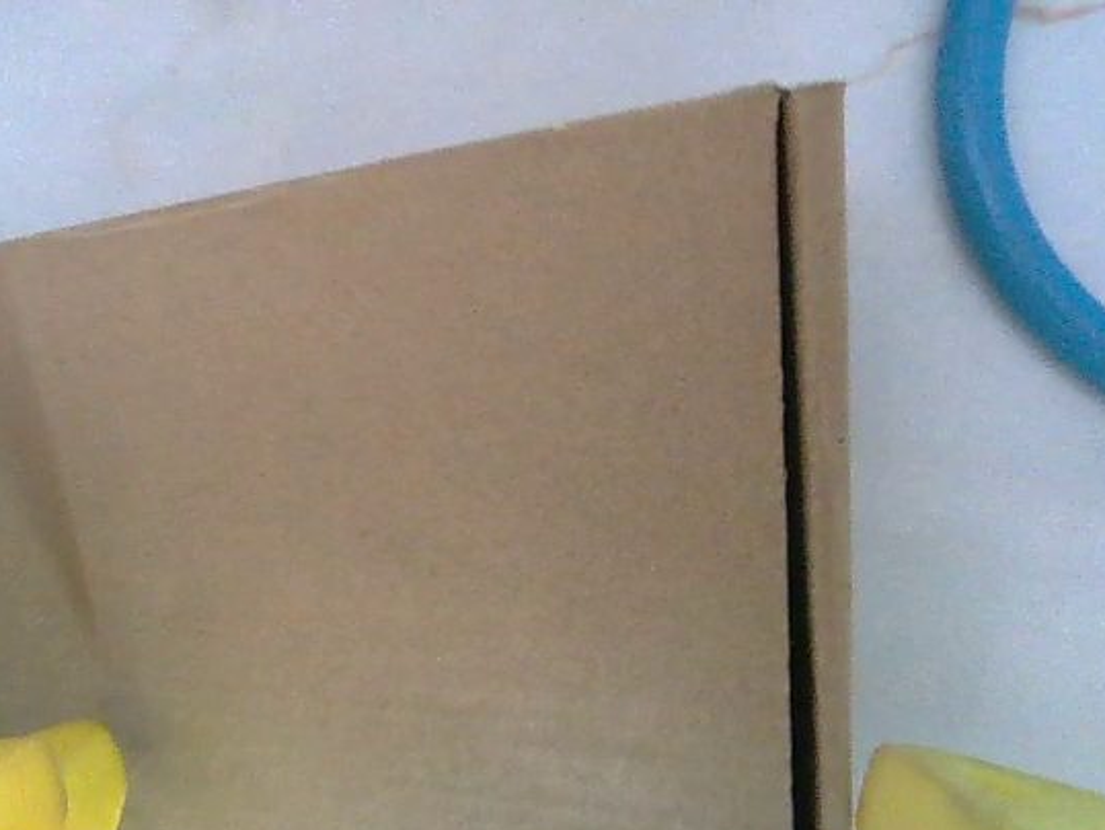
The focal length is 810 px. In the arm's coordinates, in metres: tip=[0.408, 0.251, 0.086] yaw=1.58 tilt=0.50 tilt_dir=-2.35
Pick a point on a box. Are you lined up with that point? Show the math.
Box: pixel (413, 574)
Going straight down, the gripper lands at: (499, 735)
Offset right in the image ≈ -0.013 m
Offset up in the image ≈ 0.020 m
Image right, in the arm's axes = (cos(yaw), sin(yaw)) = (cos(1.58), sin(1.58)) = (-0.009, 1.000)
Image up, in the arm's axes = (-sin(yaw), cos(yaw)) = (-1.000, -0.009)
Move = offset right · image right + offset up · image up = -0.013 · (-0.009, 1.000) + 0.020 · (-1.000, -0.009) = (-0.020, -0.013) m
Target = tip + move = (0.408, 0.251) + (-0.020, -0.013) = (0.388, 0.238) m
Length of the move = √((-0.020)² + (-0.013)²) = 0.024 m
Lined up (within 0.02 m)? 0.024 ≥ 0.02, so no
